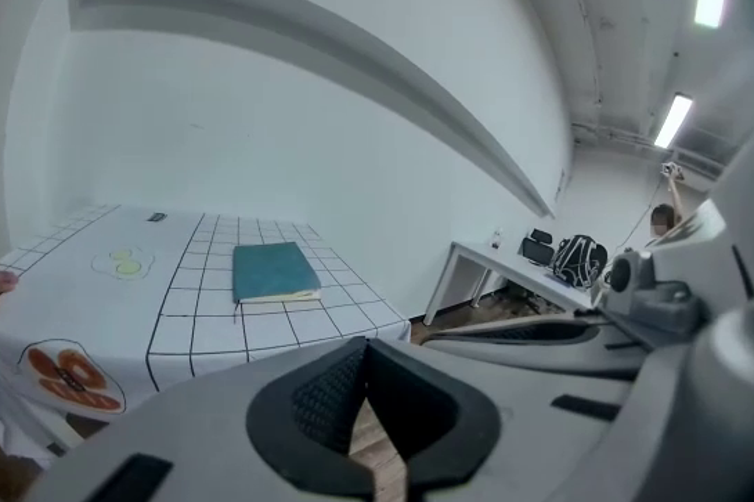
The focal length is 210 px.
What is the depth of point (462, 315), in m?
1.92
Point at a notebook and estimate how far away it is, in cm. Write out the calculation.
Pixel: (270, 271)
Opposite edges: (233, 275), (313, 270)
Size in pixels = sqrt((313 - 233)**2 + (275 - 270)**2) = 80 px
Real size ~ 15.1 cm
Depth = focal length * real size / size in pixels = 210 * 15.1 / 80 = 39.6 cm
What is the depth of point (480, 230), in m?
1.70
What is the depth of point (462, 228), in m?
1.52
